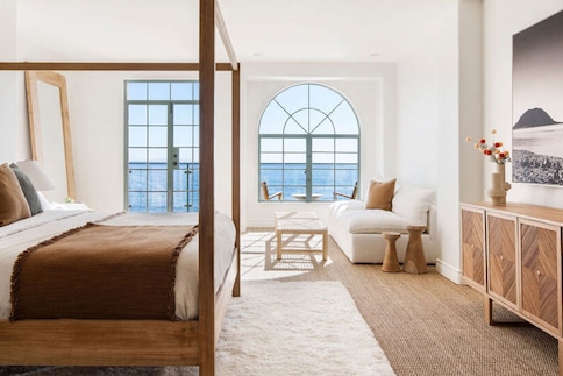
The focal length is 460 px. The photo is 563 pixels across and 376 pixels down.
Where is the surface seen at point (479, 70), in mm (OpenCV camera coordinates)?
(1888, -1120, 4443)

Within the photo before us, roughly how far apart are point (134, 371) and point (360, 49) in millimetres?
5208

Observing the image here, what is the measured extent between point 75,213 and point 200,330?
7.45 ft

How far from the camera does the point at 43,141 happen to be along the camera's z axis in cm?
610

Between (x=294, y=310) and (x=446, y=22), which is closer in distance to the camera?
(x=294, y=310)

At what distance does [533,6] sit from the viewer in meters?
3.63

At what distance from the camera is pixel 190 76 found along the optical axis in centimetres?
768

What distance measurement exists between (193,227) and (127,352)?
3.51ft

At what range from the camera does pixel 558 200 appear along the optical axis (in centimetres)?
330

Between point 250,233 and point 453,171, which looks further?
point 250,233

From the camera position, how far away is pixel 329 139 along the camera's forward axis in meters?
8.35

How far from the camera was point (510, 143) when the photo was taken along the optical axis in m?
3.96

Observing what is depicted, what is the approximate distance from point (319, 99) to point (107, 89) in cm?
364

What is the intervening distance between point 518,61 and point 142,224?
10.4ft

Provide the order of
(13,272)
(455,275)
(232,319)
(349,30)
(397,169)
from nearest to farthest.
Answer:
(13,272)
(232,319)
(455,275)
(349,30)
(397,169)

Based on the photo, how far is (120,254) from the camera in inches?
83.3

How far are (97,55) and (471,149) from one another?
5.26 m

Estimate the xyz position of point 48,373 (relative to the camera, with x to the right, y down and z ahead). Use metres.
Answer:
(-1.23, 0.98, 2.42)

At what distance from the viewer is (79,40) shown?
5.85 metres

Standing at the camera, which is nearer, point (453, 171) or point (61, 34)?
point (453, 171)

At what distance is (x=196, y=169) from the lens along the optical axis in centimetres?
777

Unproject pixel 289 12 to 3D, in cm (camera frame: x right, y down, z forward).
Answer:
(8, -183, 479)

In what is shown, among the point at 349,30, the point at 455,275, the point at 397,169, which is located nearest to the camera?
the point at 455,275
